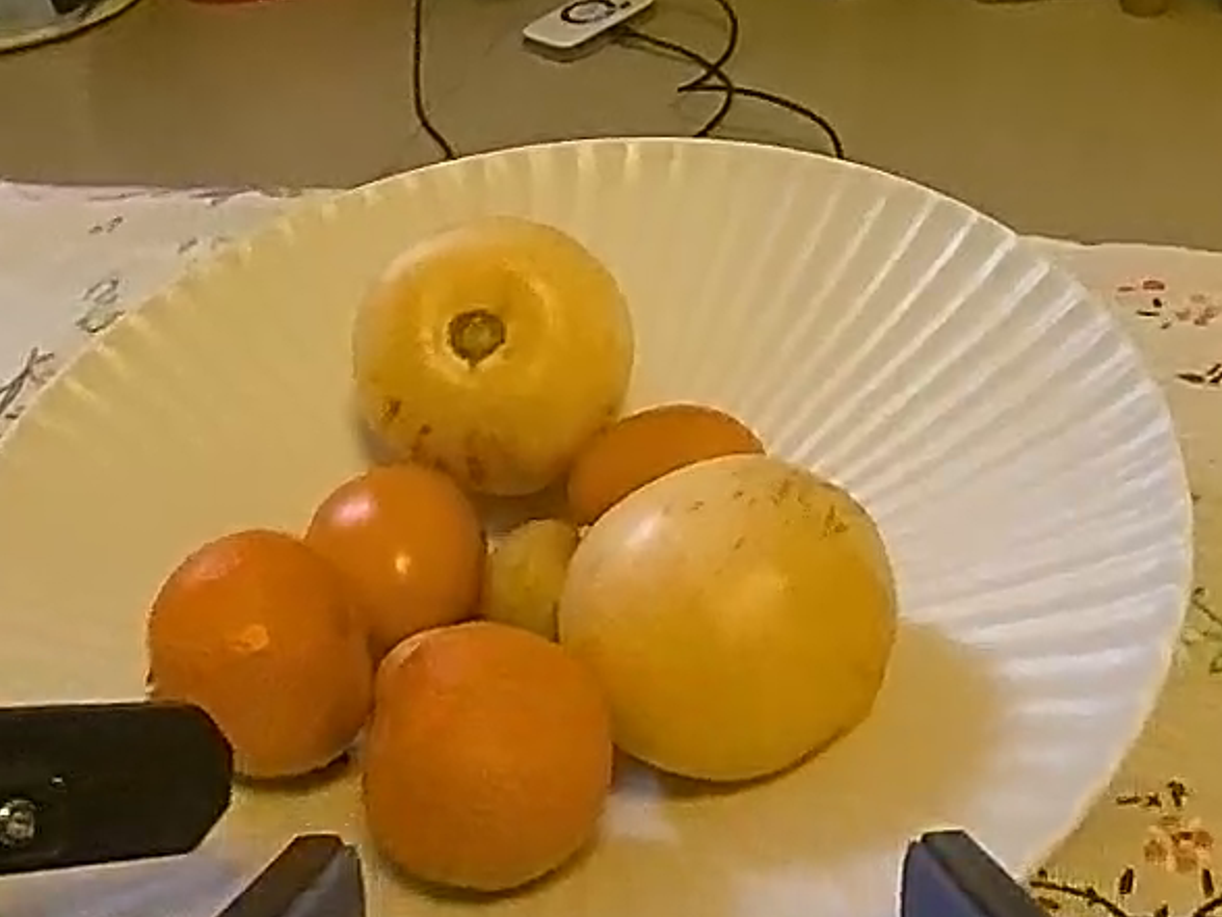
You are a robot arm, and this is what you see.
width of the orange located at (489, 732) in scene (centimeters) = 3.4
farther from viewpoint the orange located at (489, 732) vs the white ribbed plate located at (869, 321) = white ribbed plate
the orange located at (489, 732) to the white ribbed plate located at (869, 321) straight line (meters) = 0.121
